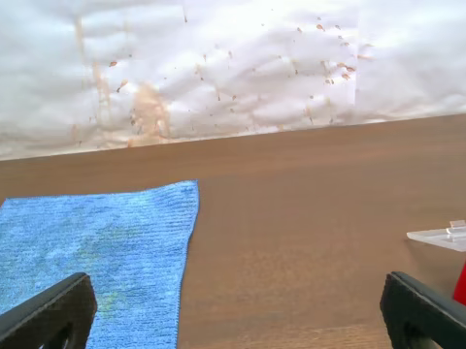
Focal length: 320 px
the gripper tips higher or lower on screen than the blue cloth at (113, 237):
lower
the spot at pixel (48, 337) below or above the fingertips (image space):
below
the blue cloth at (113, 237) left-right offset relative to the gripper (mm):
left by 156
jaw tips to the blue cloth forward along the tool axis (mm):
225
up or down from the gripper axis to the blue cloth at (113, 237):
down
